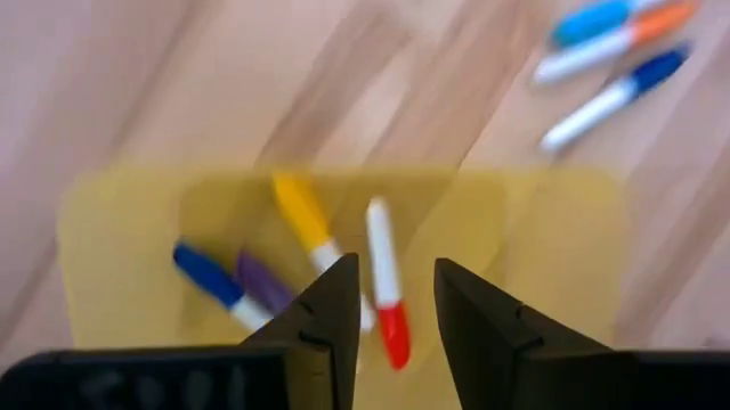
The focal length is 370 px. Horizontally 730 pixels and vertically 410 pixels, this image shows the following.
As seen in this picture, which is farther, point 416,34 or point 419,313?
point 419,313

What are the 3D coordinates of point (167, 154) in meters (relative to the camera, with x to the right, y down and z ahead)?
(-0.090, -0.024, 0.164)

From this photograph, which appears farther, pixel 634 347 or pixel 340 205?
pixel 634 347

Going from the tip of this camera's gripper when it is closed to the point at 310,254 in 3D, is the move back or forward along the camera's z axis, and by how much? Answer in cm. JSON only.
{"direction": "forward", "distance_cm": 6.9}

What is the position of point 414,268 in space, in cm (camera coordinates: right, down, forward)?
(2.4, 3.1, 19.3)

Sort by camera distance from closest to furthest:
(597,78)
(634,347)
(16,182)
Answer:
1. (16,182)
2. (597,78)
3. (634,347)

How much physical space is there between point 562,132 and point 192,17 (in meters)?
0.18

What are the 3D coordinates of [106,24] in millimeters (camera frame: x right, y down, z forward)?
(-108, -76, 151)

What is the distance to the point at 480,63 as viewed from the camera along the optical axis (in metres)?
0.18

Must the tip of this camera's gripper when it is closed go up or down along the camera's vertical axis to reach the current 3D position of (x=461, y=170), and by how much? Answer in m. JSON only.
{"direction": "up", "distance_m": 0.039}

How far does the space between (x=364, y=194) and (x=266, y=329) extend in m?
0.12

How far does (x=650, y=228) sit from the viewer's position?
215 mm

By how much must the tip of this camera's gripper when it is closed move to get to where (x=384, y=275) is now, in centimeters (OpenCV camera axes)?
(-0.2, 1.4, 7.2)

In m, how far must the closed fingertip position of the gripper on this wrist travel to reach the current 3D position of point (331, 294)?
0.04

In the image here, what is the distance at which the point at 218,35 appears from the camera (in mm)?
159

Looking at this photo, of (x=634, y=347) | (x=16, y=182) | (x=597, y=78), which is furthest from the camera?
(x=634, y=347)

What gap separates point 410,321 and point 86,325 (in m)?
0.16

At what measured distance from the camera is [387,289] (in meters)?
0.18

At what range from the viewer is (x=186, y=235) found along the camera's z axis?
0.17 m

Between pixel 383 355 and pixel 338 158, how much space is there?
0.356 ft

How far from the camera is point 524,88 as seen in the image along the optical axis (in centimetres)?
18.7

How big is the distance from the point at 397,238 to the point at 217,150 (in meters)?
0.10

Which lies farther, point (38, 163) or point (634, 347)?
point (634, 347)

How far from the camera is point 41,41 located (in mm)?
149

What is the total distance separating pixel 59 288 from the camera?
167 millimetres

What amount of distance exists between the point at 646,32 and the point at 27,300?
0.32 m

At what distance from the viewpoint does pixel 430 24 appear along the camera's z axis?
17.4 cm
